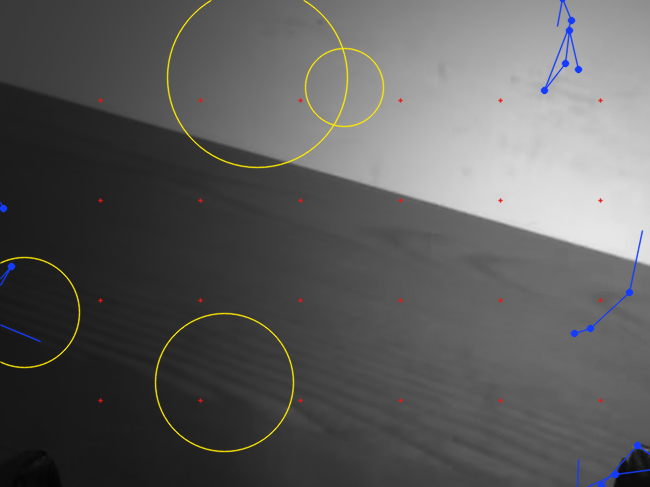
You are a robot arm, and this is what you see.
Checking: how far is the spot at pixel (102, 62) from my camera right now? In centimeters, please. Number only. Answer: 61
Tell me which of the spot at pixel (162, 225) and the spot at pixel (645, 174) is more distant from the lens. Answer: spot at pixel (645, 174)
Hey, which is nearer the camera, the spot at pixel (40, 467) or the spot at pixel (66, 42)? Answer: spot at pixel (40, 467)
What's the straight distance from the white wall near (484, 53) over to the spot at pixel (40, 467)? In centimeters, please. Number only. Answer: 52
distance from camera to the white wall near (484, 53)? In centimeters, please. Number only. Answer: 53
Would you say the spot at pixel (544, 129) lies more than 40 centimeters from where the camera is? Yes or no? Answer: Yes
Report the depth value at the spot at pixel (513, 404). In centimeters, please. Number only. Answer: 36
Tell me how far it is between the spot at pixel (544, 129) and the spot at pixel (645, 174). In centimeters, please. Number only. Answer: 11
